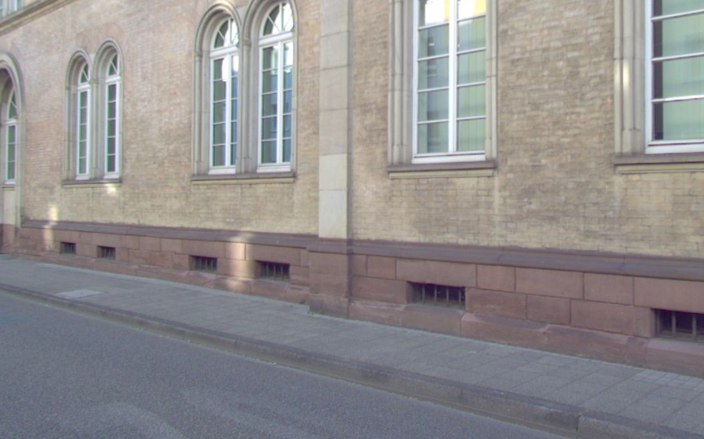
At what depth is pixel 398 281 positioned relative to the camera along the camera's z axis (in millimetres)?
8242

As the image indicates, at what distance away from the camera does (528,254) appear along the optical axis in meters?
7.04

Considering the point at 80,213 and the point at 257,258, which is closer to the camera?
the point at 257,258

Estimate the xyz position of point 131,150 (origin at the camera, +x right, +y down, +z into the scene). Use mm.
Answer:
(-4164, -1272, 13720)

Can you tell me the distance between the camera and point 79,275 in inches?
554

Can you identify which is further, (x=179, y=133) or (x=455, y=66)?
(x=179, y=133)

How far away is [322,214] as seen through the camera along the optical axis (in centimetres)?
911

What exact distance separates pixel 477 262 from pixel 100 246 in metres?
9.51

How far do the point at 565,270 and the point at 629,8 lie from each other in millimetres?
2402

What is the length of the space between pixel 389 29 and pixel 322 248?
275 centimetres

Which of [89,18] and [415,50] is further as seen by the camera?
[89,18]

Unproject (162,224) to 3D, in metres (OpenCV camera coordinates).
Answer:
(-3.34, 0.07, 12.87)

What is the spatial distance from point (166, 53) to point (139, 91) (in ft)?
3.82

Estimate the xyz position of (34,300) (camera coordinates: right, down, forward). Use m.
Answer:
(-4.97, 1.23, 11.59)

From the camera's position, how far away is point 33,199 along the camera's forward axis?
56.8 ft

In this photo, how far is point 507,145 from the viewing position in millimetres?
7184

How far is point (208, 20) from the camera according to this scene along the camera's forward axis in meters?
11.9

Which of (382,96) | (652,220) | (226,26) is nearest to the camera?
(652,220)

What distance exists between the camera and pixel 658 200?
20.0 ft

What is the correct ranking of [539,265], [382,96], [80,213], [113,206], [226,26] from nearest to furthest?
[539,265]
[382,96]
[226,26]
[113,206]
[80,213]

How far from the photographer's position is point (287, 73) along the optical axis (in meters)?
10.9

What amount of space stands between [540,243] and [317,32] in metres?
4.55

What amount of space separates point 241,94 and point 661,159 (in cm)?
682
